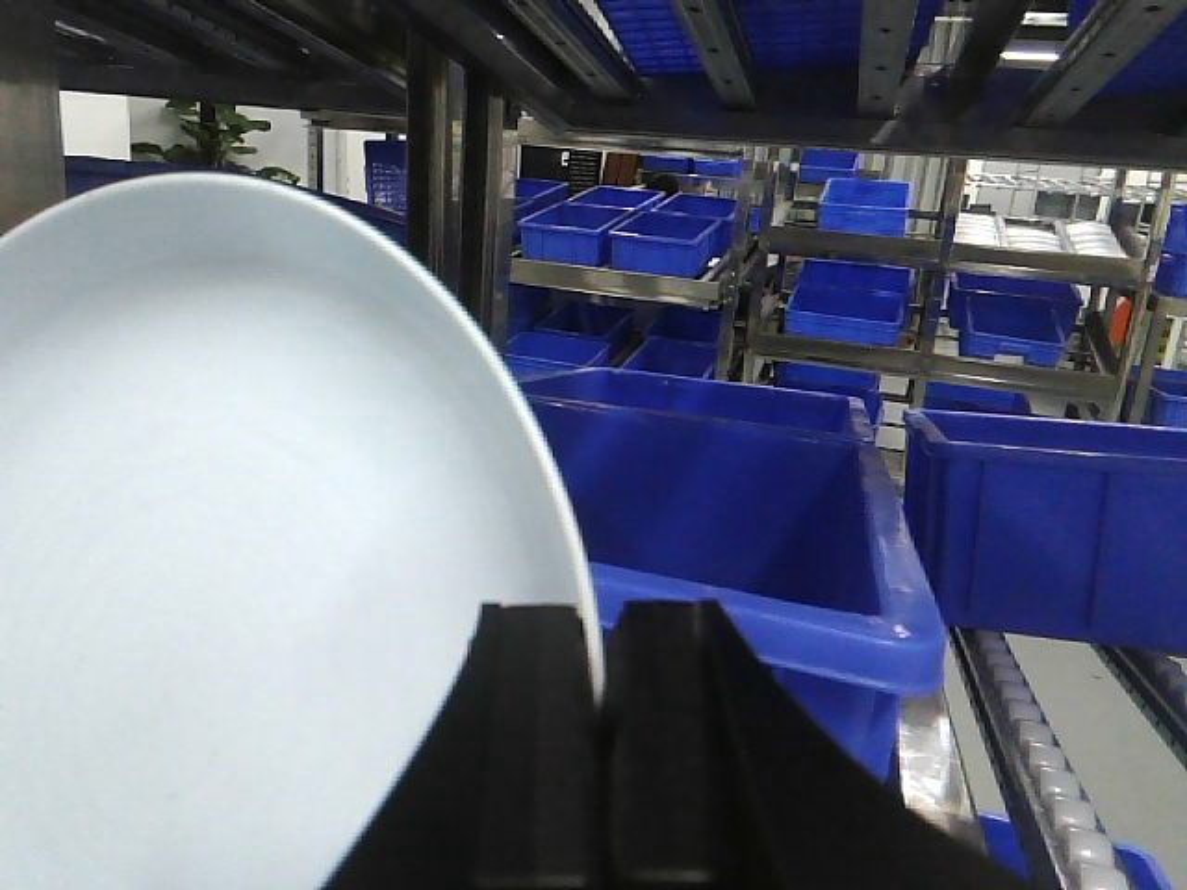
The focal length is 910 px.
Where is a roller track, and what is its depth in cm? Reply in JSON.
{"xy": [1058, 761], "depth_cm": 56.7}
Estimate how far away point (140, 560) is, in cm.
18.1
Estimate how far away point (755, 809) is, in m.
0.075
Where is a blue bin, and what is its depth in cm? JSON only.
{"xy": [724, 503], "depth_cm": 72.1}
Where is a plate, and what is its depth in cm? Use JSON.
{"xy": [243, 559], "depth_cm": 17.5}
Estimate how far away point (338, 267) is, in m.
0.166
